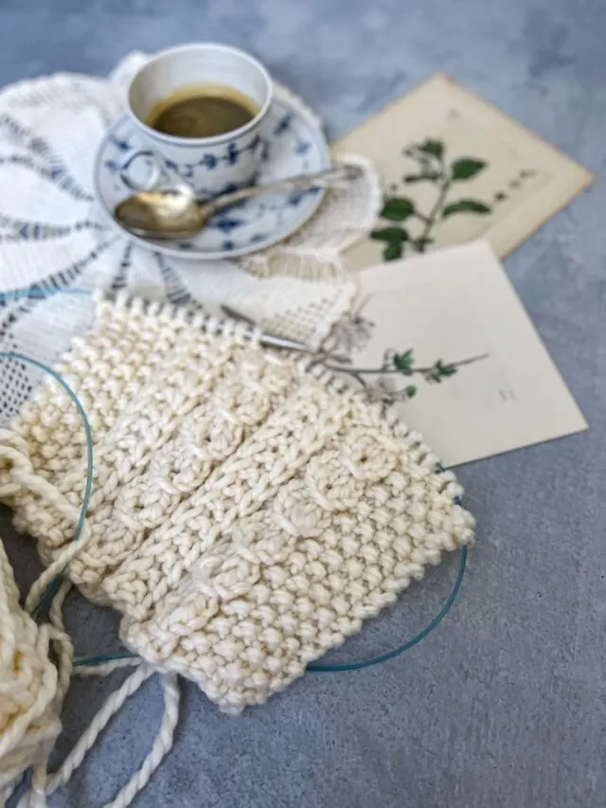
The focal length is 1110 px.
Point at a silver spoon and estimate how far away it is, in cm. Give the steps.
Location: (197, 214)
Edge pixels: (117, 220), (360, 170)
Size in the image = sqrt((360 - 117)^2 + (220 - 170)^2) = 248 px
Actual size: about 13.3 cm
Depth = focal length * actual size / size in the image = 1110 * 13.3 / 248 = 59.5 cm
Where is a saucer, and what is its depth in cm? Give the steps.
Location: (245, 215)
Edge pixels: (99, 202), (329, 166)
Size in the image = sqrt((329 - 99)^2 + (202 - 166)^2) = 233 px
Actual size: about 12.8 cm
Depth = focal length * actual size / size in the image = 1110 * 12.8 / 233 = 61.0 cm
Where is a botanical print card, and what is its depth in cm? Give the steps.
Location: (454, 355)
Edge pixels: (360, 274), (557, 437)
Size in the image = sqrt((557 - 360)^2 + (437 - 274)^2) = 256 px
Actual size: about 13.1 cm
Depth = focal length * actual size / size in the image = 1110 * 13.1 / 256 = 56.8 cm
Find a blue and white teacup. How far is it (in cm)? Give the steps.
Location: (196, 152)
Edge pixels: (175, 183), (222, 44)
Size in the image = sqrt((222 - 175)^2 + (183 - 44)^2) = 147 px
Actual size: about 8.0 cm
Depth = focal length * actual size / size in the image = 1110 * 8.0 / 147 = 60.4 cm
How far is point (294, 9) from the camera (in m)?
0.713
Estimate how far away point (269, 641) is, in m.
0.473
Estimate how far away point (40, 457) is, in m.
0.513
